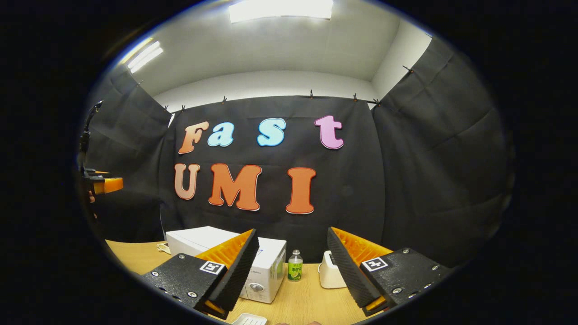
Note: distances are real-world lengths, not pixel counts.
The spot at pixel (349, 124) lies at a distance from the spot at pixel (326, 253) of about 0.95 m.
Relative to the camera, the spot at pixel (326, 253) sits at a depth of 0.55 m.
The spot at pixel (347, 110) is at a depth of 0.99 m.
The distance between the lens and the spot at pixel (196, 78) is 1.66 m.
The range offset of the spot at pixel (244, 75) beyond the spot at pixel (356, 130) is 0.75 m.
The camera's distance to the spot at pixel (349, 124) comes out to 0.96 m.
